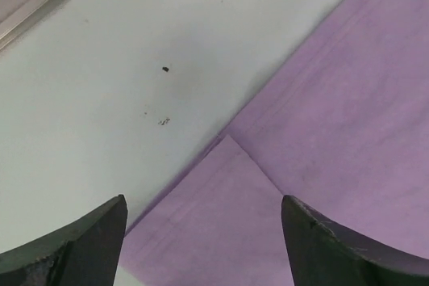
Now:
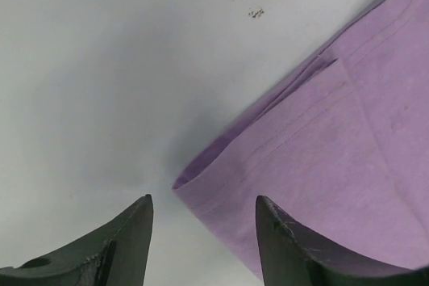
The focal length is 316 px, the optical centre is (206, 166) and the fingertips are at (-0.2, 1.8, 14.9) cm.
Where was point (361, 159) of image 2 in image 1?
[269, 211]
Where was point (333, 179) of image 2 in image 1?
[244, 232]
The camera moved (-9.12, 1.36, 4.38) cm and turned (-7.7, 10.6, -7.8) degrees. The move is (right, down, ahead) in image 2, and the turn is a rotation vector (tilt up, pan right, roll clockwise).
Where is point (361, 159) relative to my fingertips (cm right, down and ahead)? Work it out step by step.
In image 1: (269, 211)
Lens distortion: small
With the camera's turn undone = (269, 211) rotated by (7.7, -10.6, 7.8) degrees = (206, 172)
Parallax in x = 206 − 361 = -155 px
Pixels from centre = 206 − 206 = 0 px
Depth = (focal length × move right − pixels from centre × move ahead) / parallax = (316 × (-9.12) − 0 × 4.38) / (-155) = (-2881.92 − 0) / (-155) = -2881.92 / (-155) = 18.6 cm
Right of the camera = (x − centre x) × depth / focal length = (361 − 206) × 18.6 / 316 = 9.1 cm
Down from the camera = (y − centre y) × depth / focal length = (159 − 166) × 18.6 / 316 = -0.4 cm
Offset = (right, down, depth) − fingertips = (9.1, -0.4, 18.6) − (-0.2, 1.8, 14.9) = (9.3, -2.2, 3.7) cm
Would the fingertips close on that exact spot? no
